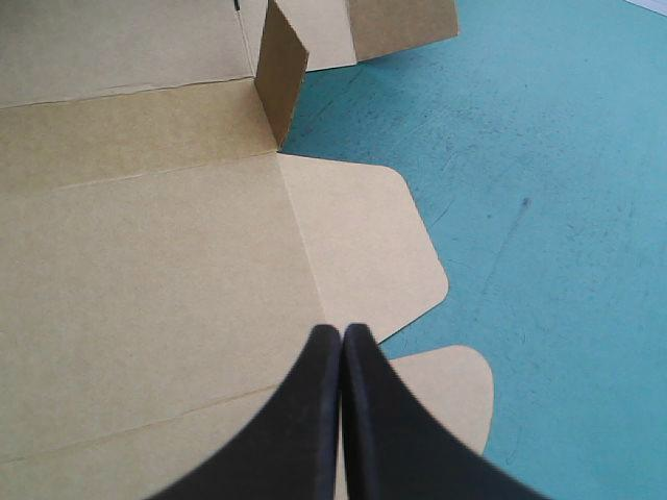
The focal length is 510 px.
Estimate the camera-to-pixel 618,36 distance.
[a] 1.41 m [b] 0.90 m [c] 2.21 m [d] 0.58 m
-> [d] 0.58 m
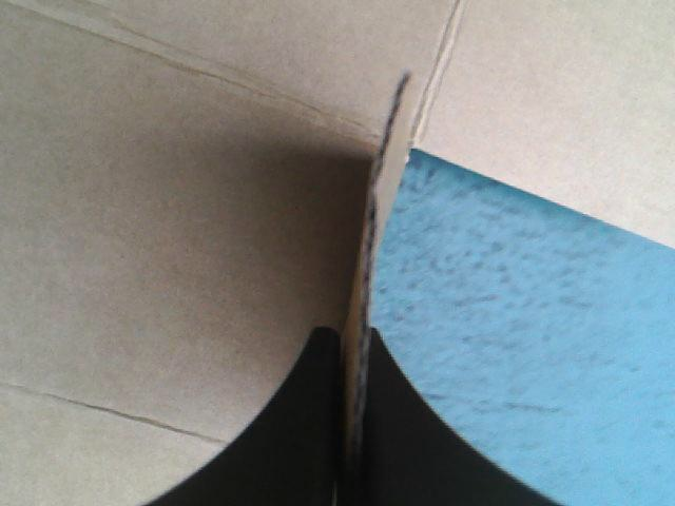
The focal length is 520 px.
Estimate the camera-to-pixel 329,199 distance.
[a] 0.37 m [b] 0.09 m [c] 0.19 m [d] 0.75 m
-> [c] 0.19 m
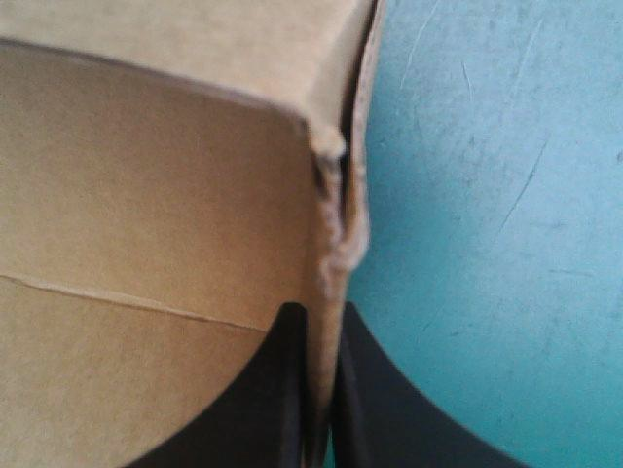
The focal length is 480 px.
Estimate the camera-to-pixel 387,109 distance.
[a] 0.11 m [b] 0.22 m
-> [b] 0.22 m
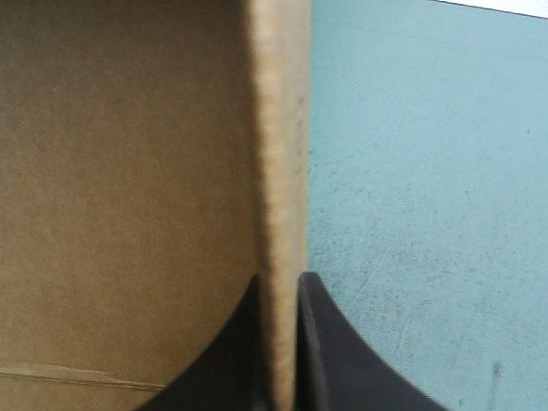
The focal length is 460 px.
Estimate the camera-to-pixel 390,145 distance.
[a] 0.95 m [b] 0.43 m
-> [b] 0.43 m
